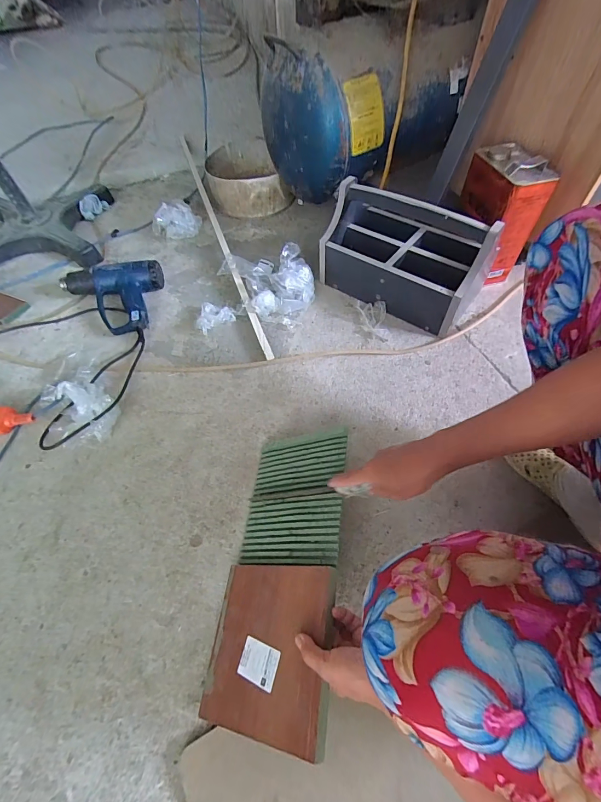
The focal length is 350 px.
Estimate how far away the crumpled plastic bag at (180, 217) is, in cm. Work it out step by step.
Edge pixels: (152, 221), (202, 221)
Physical size ≈ 14.2 cm
Size in the image = 202 - 152 = 50 px
Depth = focal length × physical size / size in the image = 350 × 14.2 / 50 = 99.4 cm
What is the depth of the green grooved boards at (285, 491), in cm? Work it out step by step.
Edge pixels: (292, 438), (292, 566)
Physical size ≈ 19.9 cm
Size in the image = 566 - 438 = 128 px
Depth = focal length × physical size / size in the image = 350 × 19.9 / 128 = 54.4 cm
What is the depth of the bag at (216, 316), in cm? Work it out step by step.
Edge pixels: (197, 318), (236, 318)
Physical size ≈ 9.2 cm
Size in the image = 236 - 197 = 39 px
Depth = focal length × physical size / size in the image = 350 × 9.2 / 39 = 82.6 cm
